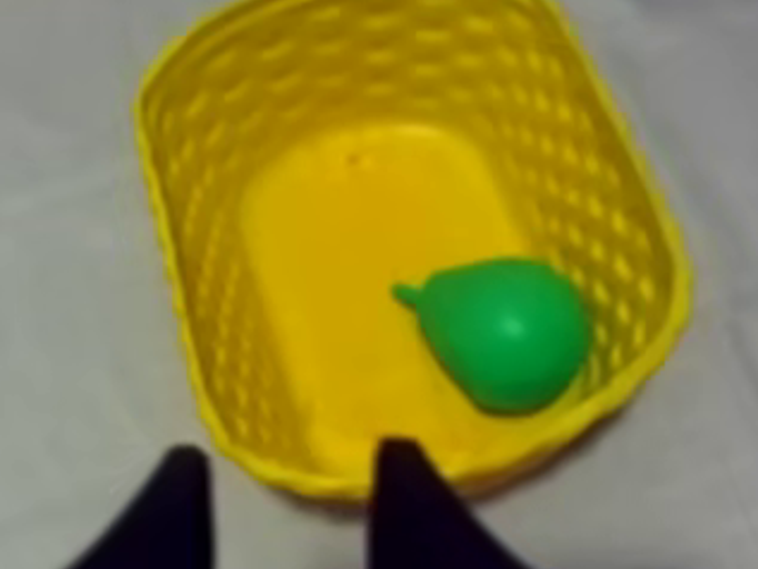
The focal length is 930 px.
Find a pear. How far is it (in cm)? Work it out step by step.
Pixel: (505, 323)
Opposite edges: (468, 265), (554, 397)
Size in the image = sqrt((554 - 468)**2 + (397 - 265)**2) = 158 px
Actual size ~ 6.6 cm
Distance = focal length * actual size / size in the image = 930 * 6.6 / 158 = 38.8 cm
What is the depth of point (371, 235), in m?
0.445
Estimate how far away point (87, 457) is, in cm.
41.3
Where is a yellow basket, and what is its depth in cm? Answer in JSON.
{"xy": [388, 139], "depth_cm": 46.3}
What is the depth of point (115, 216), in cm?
46.9
